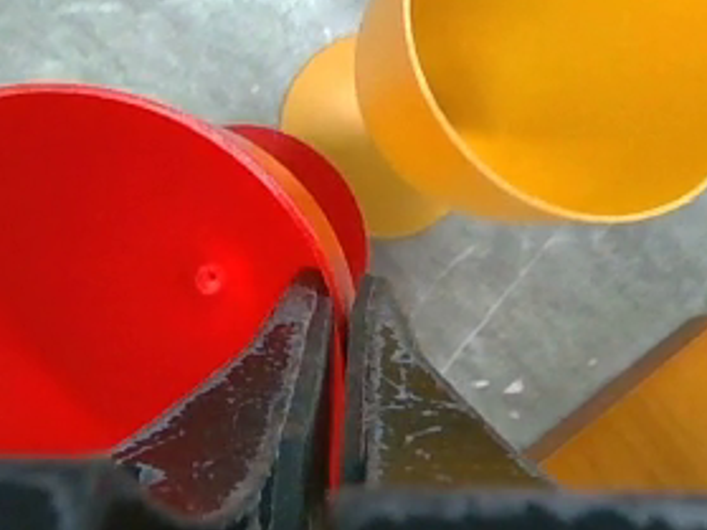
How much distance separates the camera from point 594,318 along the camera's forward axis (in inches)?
14.92

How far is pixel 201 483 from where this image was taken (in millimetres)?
79

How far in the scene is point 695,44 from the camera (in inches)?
8.93

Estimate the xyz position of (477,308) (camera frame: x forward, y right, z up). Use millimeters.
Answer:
(367, 46, -15)

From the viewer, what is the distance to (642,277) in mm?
385

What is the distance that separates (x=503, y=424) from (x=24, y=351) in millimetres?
234

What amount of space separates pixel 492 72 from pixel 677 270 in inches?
5.66

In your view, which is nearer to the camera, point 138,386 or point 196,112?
point 138,386

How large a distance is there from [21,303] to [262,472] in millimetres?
96

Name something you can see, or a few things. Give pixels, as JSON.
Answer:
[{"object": "orange glass", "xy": [561, 36]}, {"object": "red wine glass", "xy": [16, 277]}]

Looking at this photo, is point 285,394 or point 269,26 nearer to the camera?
point 285,394

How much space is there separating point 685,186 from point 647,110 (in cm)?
4.1

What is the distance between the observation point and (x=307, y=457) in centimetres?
8.6

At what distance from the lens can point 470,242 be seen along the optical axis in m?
0.367

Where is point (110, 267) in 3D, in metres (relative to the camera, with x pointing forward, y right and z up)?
(0.166, -0.040, 0.000)

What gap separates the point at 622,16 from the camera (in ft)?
0.805

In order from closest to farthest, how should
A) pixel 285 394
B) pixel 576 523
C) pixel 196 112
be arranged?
pixel 576 523, pixel 285 394, pixel 196 112

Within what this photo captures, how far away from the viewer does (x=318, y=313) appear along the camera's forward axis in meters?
0.127
